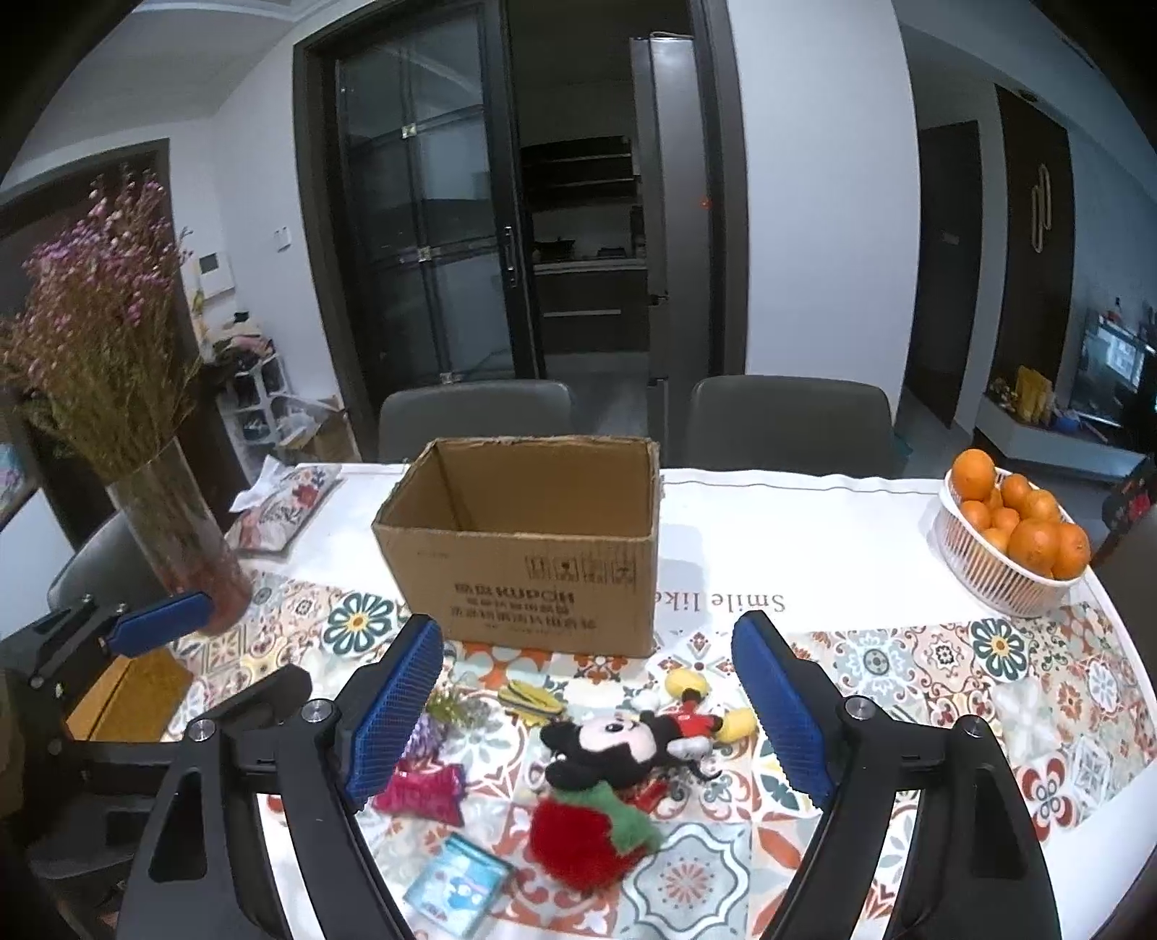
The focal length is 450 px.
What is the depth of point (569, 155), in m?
2.595
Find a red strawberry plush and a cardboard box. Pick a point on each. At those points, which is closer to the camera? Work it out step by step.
Red strawberry plush: at (586, 839), depth ≈ 21.3 cm
Cardboard box: at (528, 543), depth ≈ 31.5 cm
Compare the depths: 21.3 < 31.5
Answer: red strawberry plush
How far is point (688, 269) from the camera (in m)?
1.390
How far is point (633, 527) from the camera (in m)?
0.475
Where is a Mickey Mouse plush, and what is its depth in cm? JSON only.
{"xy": [622, 742], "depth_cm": 26.9}
